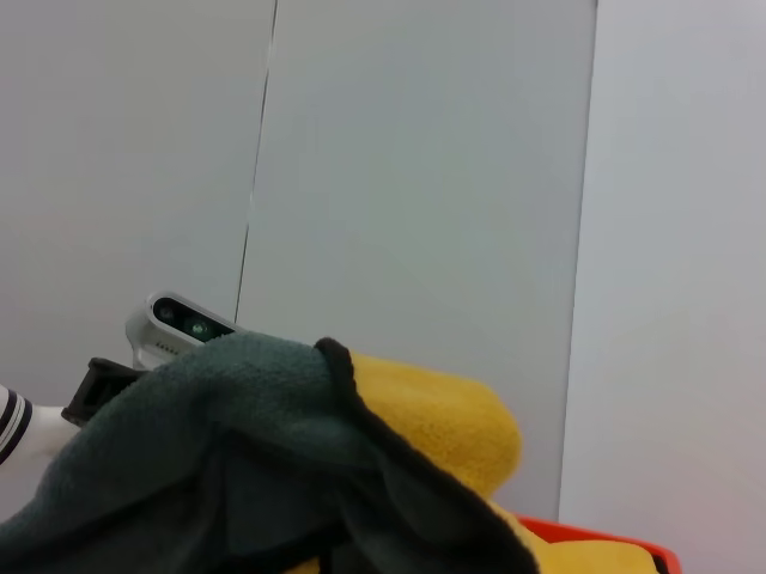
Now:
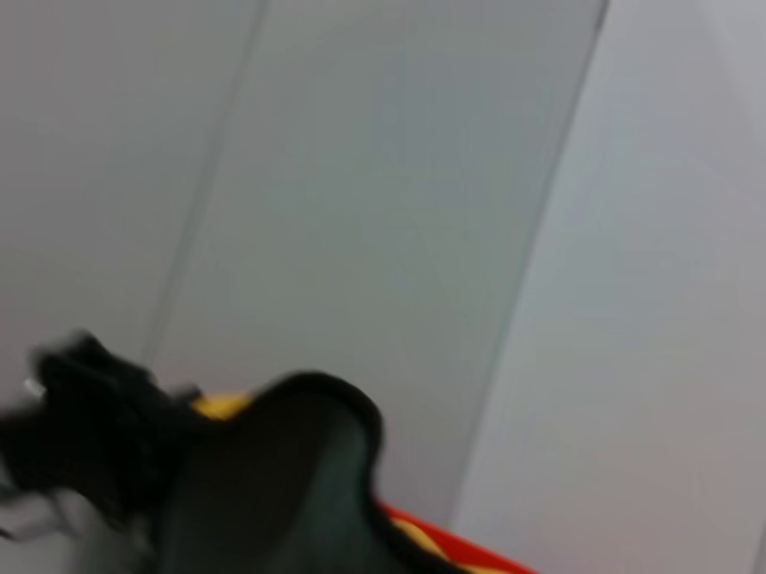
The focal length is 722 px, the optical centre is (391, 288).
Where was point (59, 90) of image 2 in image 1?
[95, 184]
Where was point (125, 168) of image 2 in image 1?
[167, 240]
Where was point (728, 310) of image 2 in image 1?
out of view
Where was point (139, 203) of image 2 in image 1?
[187, 270]
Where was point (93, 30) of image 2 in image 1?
[115, 124]
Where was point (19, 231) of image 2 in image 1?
[85, 319]
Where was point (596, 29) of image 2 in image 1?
[583, 0]
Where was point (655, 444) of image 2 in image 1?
[751, 387]
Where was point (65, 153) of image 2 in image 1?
[112, 240]
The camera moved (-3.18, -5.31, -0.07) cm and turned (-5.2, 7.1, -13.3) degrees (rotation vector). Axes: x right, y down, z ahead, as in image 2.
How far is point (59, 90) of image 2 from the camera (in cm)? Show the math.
Same point in image 1: (95, 184)
Lens distortion: small
With the camera's turn undone = (95, 184) rotated by (5.2, -7.1, 13.3) degrees = (20, 26)
Shift in y = 26 − 90 = -64 px
Pixels from centre = 26 − 288 = -262 px
Depth = (focal length × move down − pixels from centre × move ahead) / shift = (722 × (-5.31) − (-262) × (-0.07)) / (-64) = (-3833.82 − 18.34) / (-64) = -3852.16 / (-64) = 60.2 cm
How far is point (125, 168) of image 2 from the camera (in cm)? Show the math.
Same point in image 1: (167, 240)
Lens distortion: small
With the camera's turn undone = (167, 240) rotated by (5.2, -7.1, 13.3) degrees = (88, 106)
Shift in y = 106 − 168 = -62 px
Pixels from centre = 106 − 288 = -182 px
Depth = (focal length × move down − pixels from centre × move ahead) / shift = (722 × (-5.31) − (-182) × (-0.07)) / (-62) = (-3833.82 − 12.74) / (-62) = -3846.56 / (-62) = 62.0 cm
